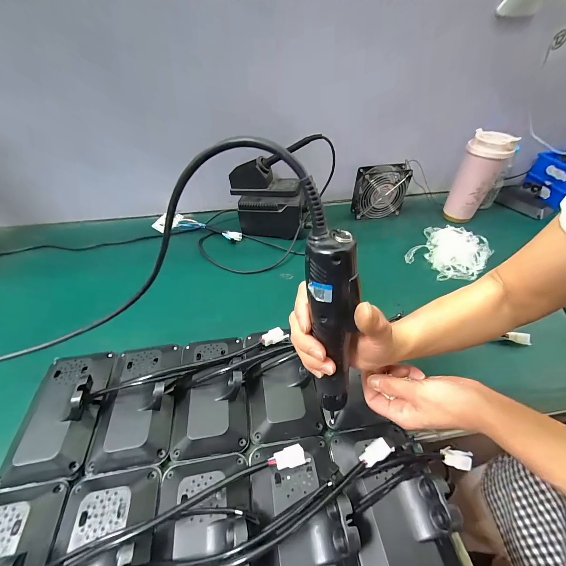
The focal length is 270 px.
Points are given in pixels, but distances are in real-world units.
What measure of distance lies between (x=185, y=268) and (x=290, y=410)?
1.167 ft

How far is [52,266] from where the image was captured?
546mm

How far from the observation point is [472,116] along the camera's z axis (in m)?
0.656

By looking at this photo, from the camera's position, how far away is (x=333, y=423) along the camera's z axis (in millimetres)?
334

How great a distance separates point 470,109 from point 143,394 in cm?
88.3

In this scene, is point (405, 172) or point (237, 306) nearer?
point (237, 306)

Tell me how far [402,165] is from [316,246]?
571 mm

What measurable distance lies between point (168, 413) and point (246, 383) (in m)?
0.102

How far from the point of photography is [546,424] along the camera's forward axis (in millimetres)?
246

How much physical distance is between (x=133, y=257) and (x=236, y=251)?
0.217 meters

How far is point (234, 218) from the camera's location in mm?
689

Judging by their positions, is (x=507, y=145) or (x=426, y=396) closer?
(x=426, y=396)

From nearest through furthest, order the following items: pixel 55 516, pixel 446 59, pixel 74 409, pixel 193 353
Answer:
pixel 55 516 < pixel 74 409 < pixel 193 353 < pixel 446 59

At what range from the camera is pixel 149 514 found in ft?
0.865

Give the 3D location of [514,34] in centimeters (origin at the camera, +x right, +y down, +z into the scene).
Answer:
(44.9, -48.2, 52.5)

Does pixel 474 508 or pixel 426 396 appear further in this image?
pixel 474 508

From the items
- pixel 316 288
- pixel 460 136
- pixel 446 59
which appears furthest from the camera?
pixel 460 136

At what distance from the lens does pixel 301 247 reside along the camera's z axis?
0.634 metres

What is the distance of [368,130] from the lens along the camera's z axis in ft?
2.008

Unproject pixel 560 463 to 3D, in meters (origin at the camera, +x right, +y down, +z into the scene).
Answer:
(0.227, 0.148, 0.221)

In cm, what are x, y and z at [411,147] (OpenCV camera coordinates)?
(33.0, -34.7, 69.5)

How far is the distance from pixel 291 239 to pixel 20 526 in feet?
1.872

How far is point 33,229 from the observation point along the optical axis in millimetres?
667
